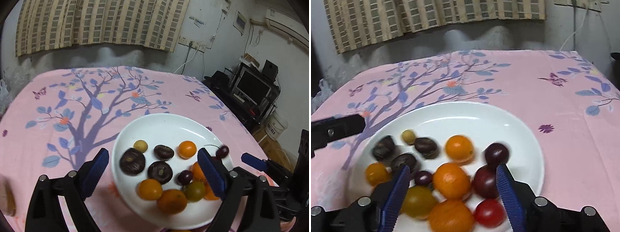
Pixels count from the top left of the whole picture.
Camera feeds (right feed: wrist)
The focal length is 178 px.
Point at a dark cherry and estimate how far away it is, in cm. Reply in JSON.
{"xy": [496, 152], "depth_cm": 16.5}
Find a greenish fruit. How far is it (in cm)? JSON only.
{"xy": [419, 202], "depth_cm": 16.5}
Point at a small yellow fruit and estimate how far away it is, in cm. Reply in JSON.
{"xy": [408, 136], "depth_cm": 27.6}
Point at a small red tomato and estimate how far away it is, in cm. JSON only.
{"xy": [488, 213], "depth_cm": 14.9}
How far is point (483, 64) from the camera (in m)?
0.517
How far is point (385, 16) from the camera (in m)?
0.783
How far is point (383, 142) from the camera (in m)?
0.253
